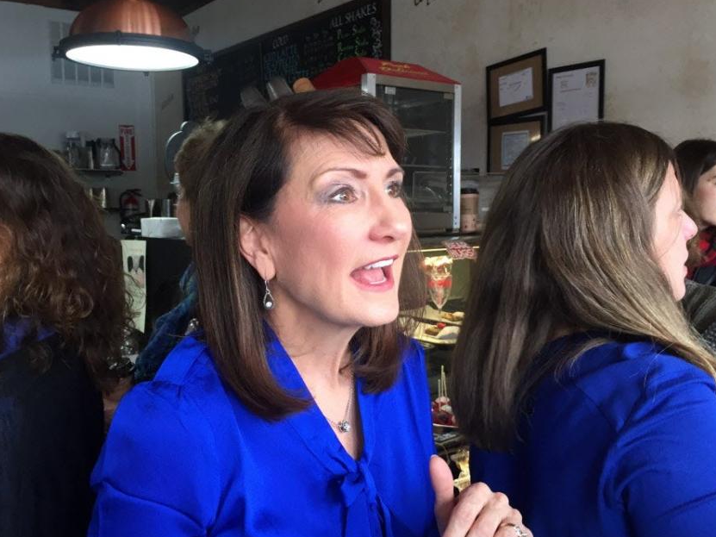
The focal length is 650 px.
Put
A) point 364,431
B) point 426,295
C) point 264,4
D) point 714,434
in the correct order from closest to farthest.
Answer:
point 714,434
point 364,431
point 426,295
point 264,4

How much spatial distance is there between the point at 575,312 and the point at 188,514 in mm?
750

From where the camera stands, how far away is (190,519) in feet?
3.23

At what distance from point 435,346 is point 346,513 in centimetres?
151

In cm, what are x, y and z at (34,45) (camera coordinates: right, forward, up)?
(-323, 644, 223)

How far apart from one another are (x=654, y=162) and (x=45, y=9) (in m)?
6.84

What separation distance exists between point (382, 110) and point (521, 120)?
2.71m

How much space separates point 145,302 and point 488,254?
2212mm

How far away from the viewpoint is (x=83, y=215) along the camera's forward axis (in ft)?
5.12

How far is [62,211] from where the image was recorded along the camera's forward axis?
1.49 metres

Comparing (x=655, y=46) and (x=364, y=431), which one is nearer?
(x=364, y=431)

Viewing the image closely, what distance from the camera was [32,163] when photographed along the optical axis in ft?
4.77

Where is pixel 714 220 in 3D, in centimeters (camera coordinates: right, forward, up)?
(155, 282, 21)

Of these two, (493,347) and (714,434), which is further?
(493,347)

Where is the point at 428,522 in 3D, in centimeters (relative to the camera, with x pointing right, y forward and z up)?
(14, 131, -51)

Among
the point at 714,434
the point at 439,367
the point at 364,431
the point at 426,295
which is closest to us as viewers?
the point at 714,434

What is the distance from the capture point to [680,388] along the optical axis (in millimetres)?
1011

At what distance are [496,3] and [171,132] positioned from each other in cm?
433

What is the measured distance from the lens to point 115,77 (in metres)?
7.02

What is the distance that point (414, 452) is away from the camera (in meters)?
1.35

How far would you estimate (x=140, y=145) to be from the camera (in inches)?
283

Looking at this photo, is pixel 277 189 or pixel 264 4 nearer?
pixel 277 189

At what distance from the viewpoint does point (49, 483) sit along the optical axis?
1245 millimetres
